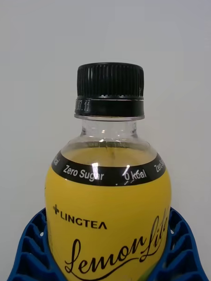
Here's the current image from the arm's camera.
The z-distance from the camera to point <170, 152> is 17cm.
The camera is separated from point <196, 196> by 17cm.
Measured point to point, point <198, 223> and point <3, 197> are 20cm apart.
Depth comparison of point <198, 223> and point <8, 236>: the farther is point <8, 236>.
The segment joining point <8, 236> and point <170, 152> has a length of 19cm.
distance from point <203, 249> to point <17, 212> is roughly 19cm
Point <17, 212> lies at roughly 19cm from the camera.
